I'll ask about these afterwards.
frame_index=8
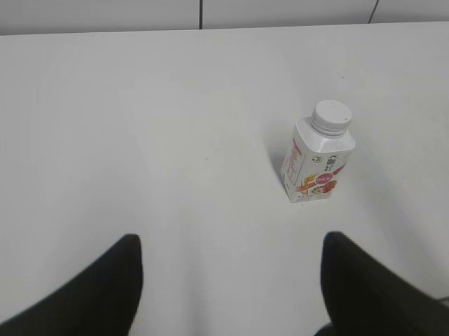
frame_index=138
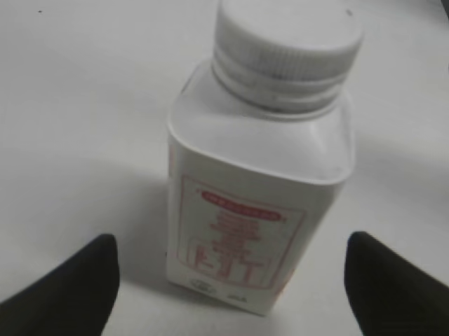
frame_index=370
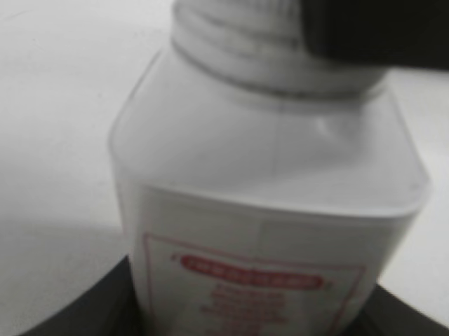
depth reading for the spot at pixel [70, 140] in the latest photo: 7.5 inches.
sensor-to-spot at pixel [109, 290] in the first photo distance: 3.5 inches.
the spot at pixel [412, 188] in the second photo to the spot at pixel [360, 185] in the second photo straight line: 1.5 inches.
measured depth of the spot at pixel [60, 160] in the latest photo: 7.1 inches.
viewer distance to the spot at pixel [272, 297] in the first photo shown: 11.4 inches.
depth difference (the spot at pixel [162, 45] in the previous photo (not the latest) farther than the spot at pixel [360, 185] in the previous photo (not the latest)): 2.5 inches.
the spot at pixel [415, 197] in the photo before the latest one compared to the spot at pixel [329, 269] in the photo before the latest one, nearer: The spot at pixel [329, 269] in the photo before the latest one.
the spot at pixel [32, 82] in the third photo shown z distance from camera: 8.3 inches.
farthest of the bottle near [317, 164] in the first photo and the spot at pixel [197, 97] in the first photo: The spot at pixel [197, 97] in the first photo.
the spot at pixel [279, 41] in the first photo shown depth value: 22.9 inches.
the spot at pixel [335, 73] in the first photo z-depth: 20.6 inches.
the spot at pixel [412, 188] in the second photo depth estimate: 8.7 inches.
